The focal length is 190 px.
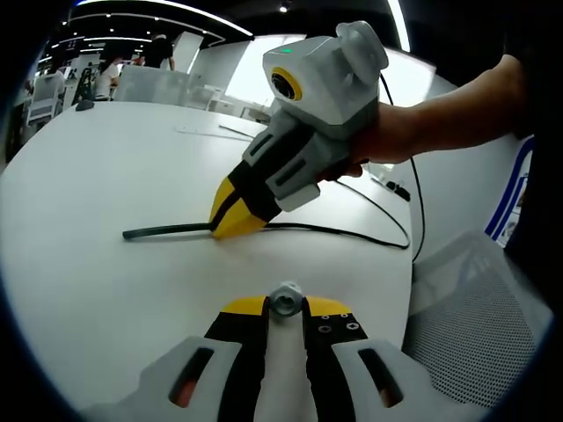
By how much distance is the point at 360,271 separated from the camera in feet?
0.710

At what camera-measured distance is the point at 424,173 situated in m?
1.801

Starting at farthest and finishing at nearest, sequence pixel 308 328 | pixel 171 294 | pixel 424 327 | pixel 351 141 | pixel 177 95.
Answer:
pixel 177 95
pixel 424 327
pixel 351 141
pixel 171 294
pixel 308 328

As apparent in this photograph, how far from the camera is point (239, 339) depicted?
0.062 m

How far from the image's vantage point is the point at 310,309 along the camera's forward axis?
0.091 meters

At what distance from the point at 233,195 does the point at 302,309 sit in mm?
107

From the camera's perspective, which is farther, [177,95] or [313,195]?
[177,95]

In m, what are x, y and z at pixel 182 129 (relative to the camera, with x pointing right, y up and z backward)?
(-0.279, 0.225, -0.417)

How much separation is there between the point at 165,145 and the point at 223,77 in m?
5.369

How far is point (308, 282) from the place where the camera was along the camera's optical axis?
0.166 metres

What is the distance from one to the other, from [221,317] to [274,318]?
0.055 meters

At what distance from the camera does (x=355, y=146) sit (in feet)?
0.447

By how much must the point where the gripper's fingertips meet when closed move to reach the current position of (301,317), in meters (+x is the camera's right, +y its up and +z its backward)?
(0.009, -0.024, -0.013)

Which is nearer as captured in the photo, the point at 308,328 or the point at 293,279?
the point at 308,328

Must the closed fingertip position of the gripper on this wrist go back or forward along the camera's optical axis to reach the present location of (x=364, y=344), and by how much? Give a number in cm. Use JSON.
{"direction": "back", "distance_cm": 6.2}

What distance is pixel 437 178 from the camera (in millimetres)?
1689

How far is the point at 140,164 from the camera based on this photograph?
0.200m

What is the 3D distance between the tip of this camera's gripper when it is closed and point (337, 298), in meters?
0.071

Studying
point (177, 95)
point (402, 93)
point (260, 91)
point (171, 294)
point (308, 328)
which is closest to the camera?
point (308, 328)

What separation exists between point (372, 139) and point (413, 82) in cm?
284.8

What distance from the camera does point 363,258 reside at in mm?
247

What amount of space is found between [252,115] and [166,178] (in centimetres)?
335.1

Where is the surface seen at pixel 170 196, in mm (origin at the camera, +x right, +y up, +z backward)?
(-129, 18, -181)

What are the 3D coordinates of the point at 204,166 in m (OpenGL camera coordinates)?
(-0.133, 0.076, -0.281)

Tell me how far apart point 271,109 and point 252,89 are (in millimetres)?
901

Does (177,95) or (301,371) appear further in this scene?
(177,95)

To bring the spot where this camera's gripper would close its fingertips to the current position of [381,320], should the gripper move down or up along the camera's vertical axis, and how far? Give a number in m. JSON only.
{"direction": "down", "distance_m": 0.056}
